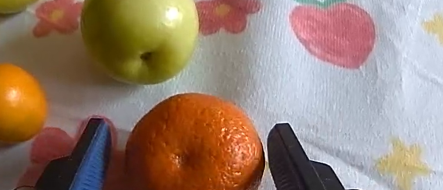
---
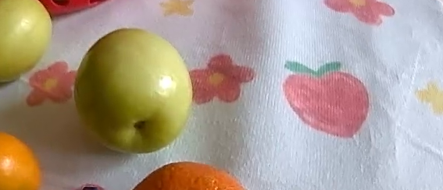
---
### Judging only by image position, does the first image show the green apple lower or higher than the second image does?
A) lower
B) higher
B

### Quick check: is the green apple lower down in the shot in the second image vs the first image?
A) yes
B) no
A

